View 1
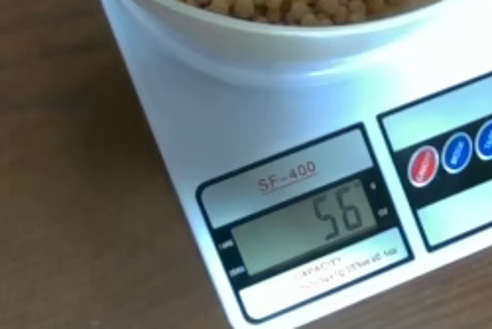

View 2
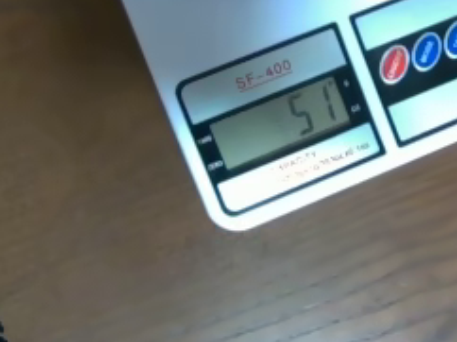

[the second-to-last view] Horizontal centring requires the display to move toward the left.
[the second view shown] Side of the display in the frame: right.
